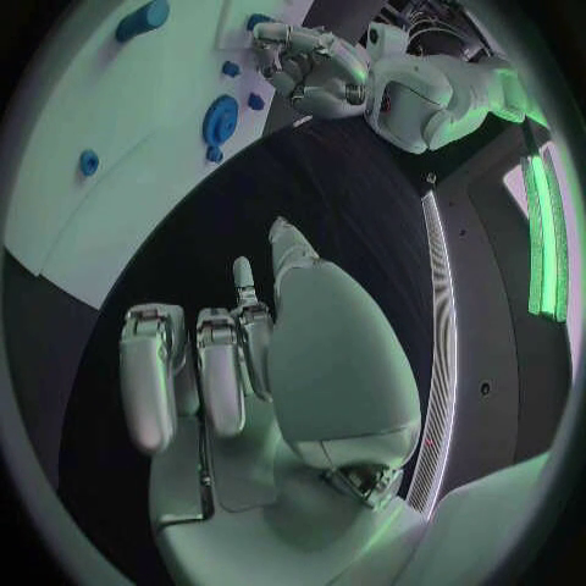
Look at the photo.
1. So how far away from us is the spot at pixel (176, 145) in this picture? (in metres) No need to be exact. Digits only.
0.13
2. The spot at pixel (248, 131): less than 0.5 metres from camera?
yes
